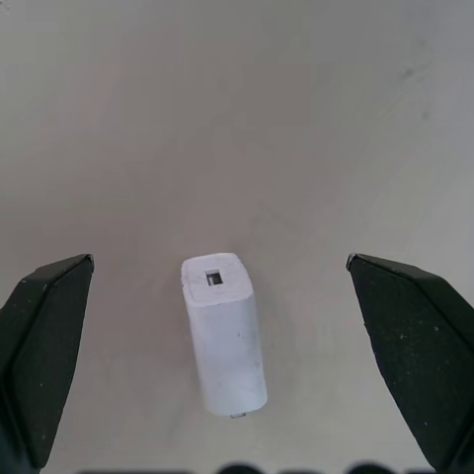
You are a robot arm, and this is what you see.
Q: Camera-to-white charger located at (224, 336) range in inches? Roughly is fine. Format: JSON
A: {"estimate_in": 5}
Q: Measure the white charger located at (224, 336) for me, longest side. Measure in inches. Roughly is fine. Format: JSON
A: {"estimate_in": 2}
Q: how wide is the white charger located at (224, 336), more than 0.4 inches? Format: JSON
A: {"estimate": true}
